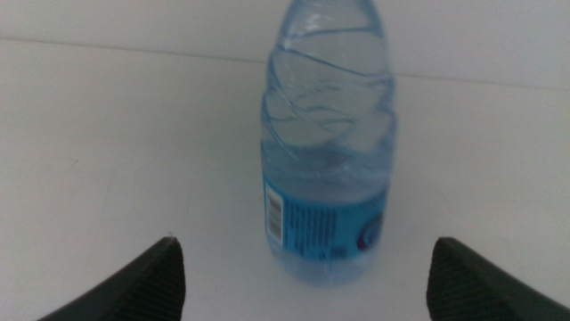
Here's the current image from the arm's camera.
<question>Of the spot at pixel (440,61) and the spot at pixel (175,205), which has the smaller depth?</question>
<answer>Should be the spot at pixel (175,205).</answer>
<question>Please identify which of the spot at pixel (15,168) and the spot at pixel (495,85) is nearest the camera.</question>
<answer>Closer: the spot at pixel (15,168)</answer>
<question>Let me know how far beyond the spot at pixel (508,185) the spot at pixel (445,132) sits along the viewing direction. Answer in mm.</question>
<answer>It's 59 millimeters deeper.</answer>
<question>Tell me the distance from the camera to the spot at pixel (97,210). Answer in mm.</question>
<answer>Approximately 264 millimeters.</answer>
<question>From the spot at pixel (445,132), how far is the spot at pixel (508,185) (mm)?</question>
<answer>Close to 76 millimeters.</answer>
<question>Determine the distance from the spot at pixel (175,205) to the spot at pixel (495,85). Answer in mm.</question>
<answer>356 millimeters</answer>
